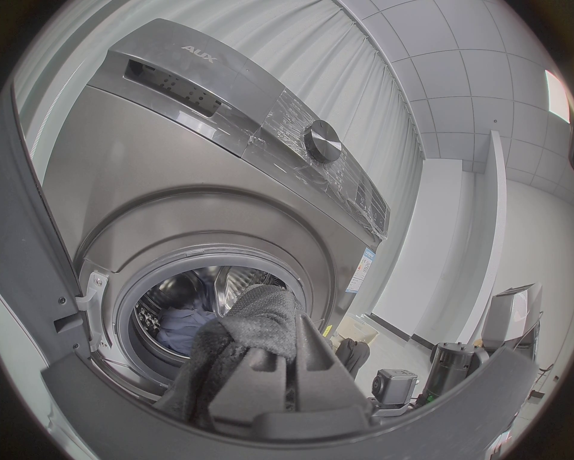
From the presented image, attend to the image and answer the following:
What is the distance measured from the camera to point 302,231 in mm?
228

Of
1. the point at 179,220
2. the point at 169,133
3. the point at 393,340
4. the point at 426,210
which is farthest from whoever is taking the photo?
the point at 426,210

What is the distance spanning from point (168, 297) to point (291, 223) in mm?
487

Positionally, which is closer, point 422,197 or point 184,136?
point 184,136

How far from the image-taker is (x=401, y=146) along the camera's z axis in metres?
1.490

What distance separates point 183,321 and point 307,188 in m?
0.428

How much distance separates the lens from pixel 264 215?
19.3cm

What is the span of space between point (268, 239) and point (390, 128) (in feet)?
6.267

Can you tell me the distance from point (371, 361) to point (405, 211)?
1.927 m

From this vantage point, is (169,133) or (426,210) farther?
(426,210)

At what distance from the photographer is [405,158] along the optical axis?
1.619 metres

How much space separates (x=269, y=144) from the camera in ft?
0.520

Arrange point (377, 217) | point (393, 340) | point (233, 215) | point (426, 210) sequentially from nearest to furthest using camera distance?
1. point (233, 215)
2. point (377, 217)
3. point (393, 340)
4. point (426, 210)

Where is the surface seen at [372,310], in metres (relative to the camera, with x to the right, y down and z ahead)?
(1.280, 1.211, 2.014)

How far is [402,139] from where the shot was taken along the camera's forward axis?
4.882 feet

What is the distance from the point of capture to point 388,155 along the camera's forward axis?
1332 mm

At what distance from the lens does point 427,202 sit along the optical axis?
76.33 inches

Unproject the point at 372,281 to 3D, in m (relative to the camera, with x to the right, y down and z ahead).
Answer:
(1.067, 0.651, 1.758)

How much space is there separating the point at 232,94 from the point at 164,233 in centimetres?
15.9

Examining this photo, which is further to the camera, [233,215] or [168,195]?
[233,215]

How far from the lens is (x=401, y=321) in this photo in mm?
1671

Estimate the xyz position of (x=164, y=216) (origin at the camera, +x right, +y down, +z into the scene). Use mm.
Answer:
(-125, -14, 133)

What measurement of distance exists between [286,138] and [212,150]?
82 millimetres
